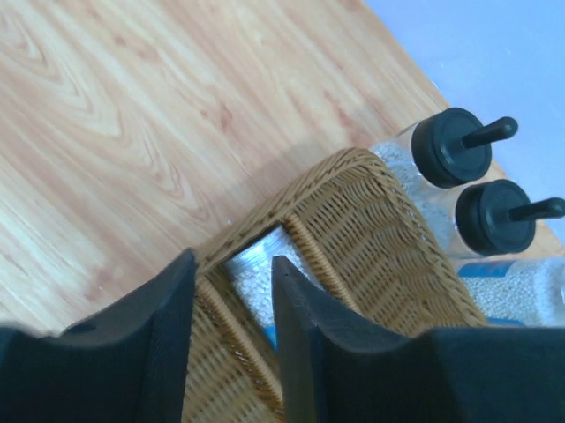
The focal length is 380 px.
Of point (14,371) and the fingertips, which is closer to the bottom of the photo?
point (14,371)
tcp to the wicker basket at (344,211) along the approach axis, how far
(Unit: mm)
160 mm
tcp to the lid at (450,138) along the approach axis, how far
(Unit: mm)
157 mm
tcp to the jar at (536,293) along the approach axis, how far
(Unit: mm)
64 mm
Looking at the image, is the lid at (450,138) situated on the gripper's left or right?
right
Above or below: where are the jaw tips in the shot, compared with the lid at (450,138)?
below
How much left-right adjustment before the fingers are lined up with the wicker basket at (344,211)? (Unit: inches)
4.0 in right
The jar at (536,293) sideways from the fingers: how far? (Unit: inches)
9.1 in right
